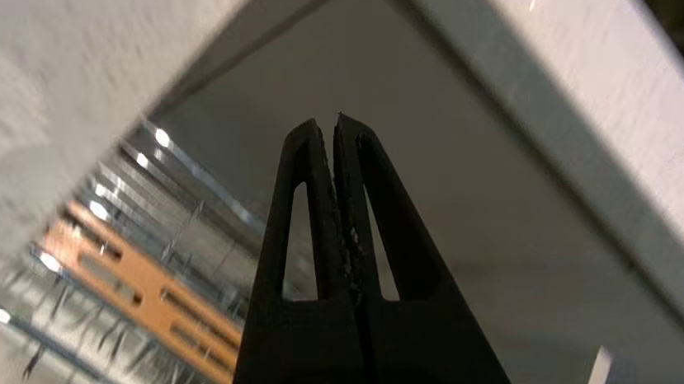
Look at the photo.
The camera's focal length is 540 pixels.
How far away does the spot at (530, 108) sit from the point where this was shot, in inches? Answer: 12.8 inches
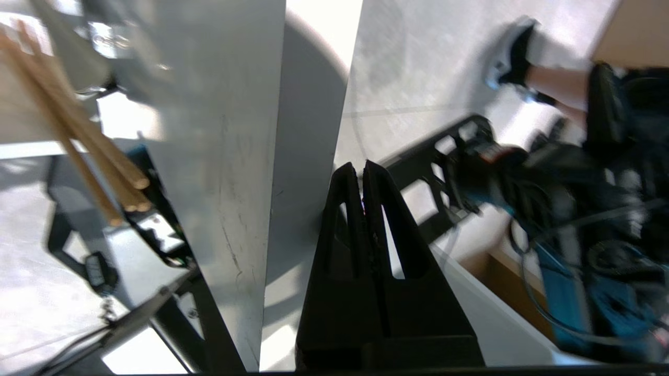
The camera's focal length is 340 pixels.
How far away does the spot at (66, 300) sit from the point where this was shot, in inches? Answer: 36.2 inches
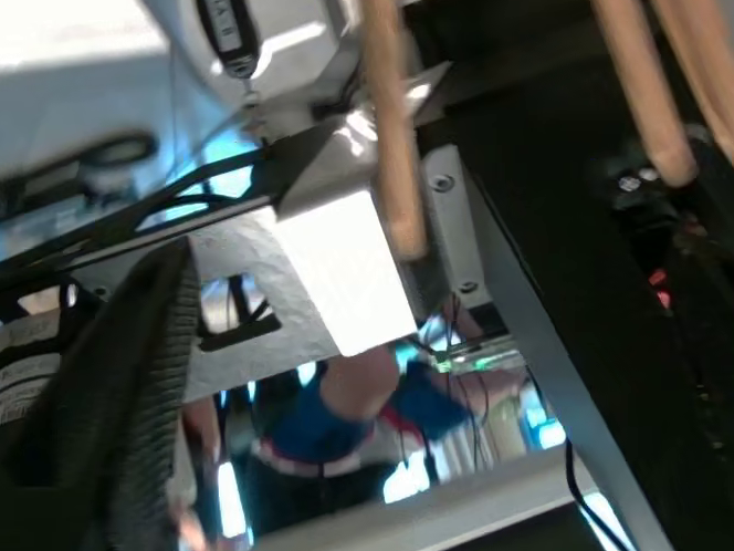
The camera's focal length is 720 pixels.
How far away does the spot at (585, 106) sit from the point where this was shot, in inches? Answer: 13.6 inches
